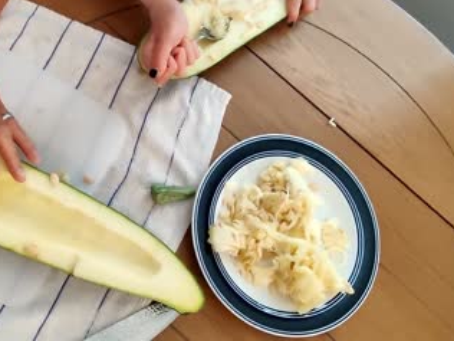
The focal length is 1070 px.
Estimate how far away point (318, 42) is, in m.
1.499
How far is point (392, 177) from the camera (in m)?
1.421
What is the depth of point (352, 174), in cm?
138.9
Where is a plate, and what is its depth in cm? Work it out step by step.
Position in the image: (332, 206)
Edges: (256, 137), (321, 333)
Size in the image = √((321 - 256)² + (333 - 137)²) = 206 px
Real size ≈ 26.1 cm
Depth = focal length × real size / size in the image = 1070 × 26.1 / 206 = 135.6 cm
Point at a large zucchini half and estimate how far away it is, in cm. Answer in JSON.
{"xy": [56, 225], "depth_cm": 129.9}
